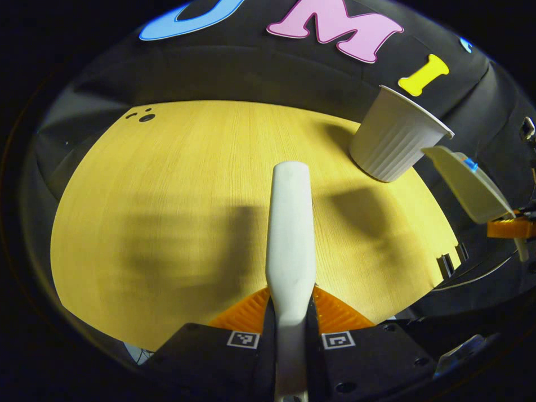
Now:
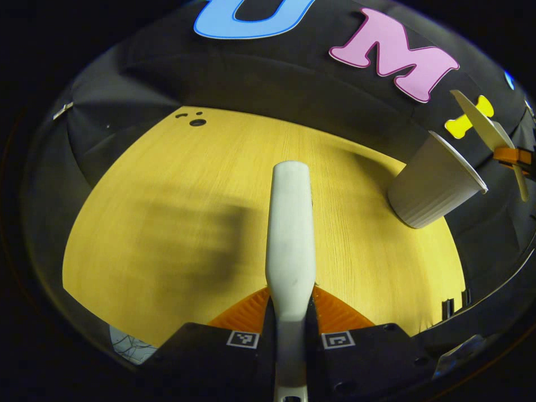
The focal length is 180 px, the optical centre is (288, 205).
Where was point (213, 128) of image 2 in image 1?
[162, 120]
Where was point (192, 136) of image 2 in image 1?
[141, 133]
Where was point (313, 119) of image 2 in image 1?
[261, 95]
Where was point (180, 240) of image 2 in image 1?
[137, 232]
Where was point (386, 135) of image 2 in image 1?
[339, 100]
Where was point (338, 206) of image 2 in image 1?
hidden
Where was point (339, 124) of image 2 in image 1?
[289, 96]
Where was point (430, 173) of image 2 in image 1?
[390, 124]
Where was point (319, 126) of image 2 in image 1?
[269, 101]
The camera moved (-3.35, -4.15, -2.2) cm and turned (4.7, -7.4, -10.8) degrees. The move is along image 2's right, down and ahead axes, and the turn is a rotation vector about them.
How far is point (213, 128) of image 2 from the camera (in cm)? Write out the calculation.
Match in image 1: (162, 120)
Lens distortion: too large to triangulate
Depth ~ 44.2 cm
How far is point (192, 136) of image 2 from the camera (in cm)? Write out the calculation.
Match in image 1: (141, 133)
Lens distortion: too large to triangulate
Depth ~ 39.9 cm
